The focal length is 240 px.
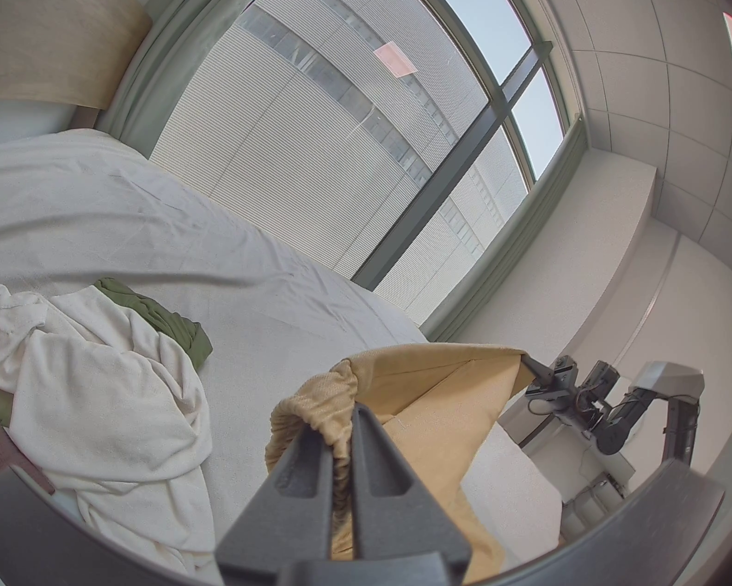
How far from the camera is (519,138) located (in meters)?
1.504

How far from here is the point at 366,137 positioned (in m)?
1.148

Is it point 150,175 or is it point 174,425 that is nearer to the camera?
point 174,425

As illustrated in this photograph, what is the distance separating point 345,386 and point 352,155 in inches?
52.66

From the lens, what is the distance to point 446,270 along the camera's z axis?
1831mm

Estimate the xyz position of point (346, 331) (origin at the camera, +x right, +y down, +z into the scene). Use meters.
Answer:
(-0.058, 0.114, 0.710)

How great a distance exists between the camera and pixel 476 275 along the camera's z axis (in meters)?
1.858

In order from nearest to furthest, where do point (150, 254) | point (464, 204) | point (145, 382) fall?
point (145, 382)
point (150, 254)
point (464, 204)

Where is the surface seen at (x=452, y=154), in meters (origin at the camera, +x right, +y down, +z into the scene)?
(0.597, -0.905, 1.411)

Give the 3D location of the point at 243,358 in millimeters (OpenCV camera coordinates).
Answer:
(-183, 102, 329)

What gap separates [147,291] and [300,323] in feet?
1.094

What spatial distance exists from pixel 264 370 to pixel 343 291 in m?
0.741

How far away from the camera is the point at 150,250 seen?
326 millimetres

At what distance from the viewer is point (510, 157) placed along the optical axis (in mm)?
1575

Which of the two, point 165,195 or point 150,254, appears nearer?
point 150,254

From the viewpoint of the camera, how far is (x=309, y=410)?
0.208 ft

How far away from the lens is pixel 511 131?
1.449 metres

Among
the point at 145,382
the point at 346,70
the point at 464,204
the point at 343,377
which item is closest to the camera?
the point at 343,377

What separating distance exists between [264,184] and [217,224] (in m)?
0.474

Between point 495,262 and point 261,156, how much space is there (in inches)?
71.58

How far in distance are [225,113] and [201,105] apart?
118 millimetres

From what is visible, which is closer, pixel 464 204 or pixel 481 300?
pixel 464 204

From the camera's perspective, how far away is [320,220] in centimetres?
128.0
